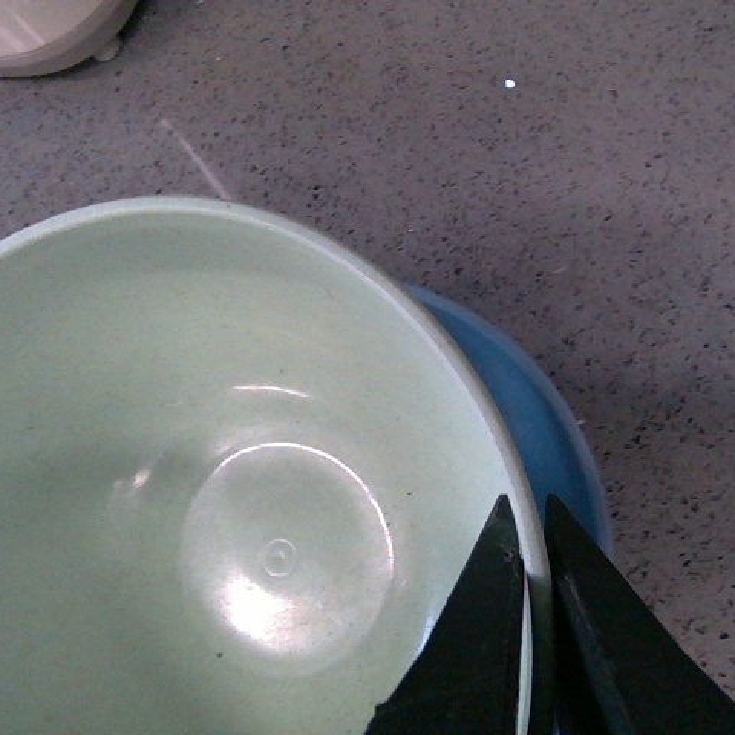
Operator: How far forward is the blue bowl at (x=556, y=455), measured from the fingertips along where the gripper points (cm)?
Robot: 5.3 centimetres
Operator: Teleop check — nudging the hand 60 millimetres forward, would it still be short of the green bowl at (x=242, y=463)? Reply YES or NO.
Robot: NO
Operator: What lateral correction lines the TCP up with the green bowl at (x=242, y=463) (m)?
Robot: left: 0.058 metres
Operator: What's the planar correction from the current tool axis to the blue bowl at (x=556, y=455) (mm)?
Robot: right: 17 millimetres, then down: 29 millimetres
